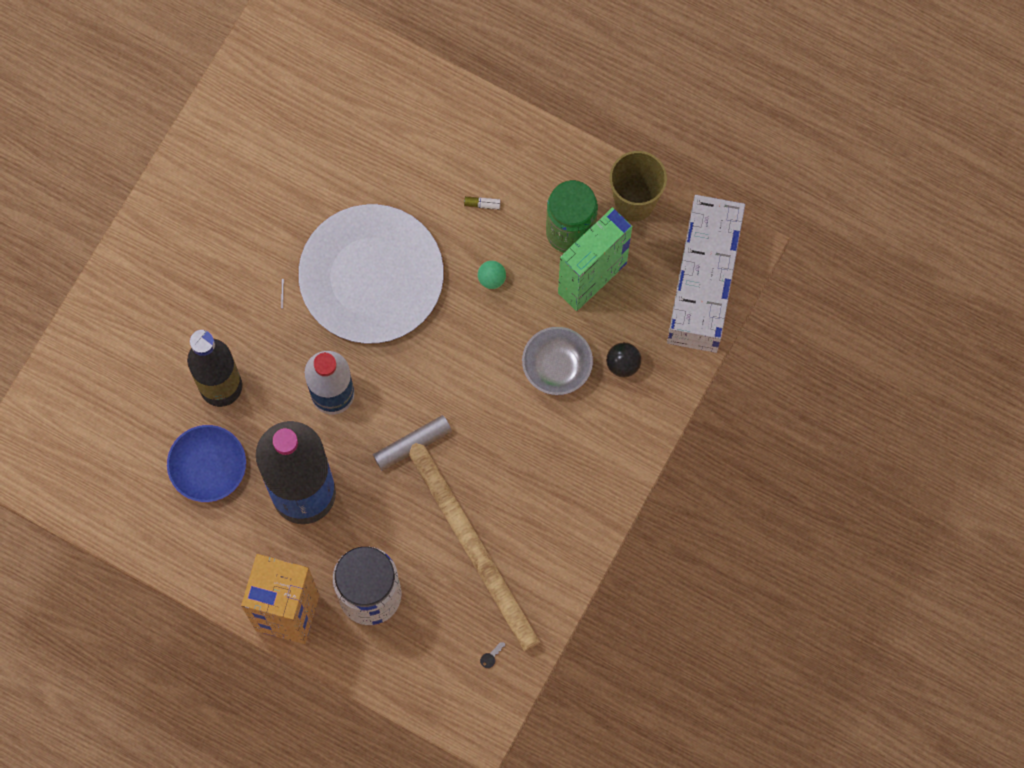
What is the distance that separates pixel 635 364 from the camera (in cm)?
358.2

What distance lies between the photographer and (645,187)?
144.82 inches

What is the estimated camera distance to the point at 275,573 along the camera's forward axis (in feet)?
10.971

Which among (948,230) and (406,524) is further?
(948,230)

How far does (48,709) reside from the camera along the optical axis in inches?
164.62

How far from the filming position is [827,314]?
4.348m

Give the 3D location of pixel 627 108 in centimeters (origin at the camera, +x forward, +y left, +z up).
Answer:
(443.8, -19.6, 46.6)

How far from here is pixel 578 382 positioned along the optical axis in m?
3.600

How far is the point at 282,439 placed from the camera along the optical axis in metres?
3.276

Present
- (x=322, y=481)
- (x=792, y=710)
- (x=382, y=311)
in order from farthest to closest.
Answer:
(x=792, y=710) > (x=382, y=311) > (x=322, y=481)

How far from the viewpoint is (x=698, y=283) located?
3574 millimetres

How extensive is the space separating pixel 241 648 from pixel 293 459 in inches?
38.36

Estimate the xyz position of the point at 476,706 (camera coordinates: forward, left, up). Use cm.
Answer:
(350.4, 4.7, -43.1)

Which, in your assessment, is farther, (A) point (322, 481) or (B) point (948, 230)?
(B) point (948, 230)

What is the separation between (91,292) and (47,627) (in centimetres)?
78.4

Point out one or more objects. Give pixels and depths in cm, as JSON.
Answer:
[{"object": "bottle", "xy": [329, 382], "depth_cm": 348.0}, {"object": "hammer", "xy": [457, 520], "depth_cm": 354.2}]

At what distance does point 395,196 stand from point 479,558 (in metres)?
0.536

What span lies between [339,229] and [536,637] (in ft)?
2.088
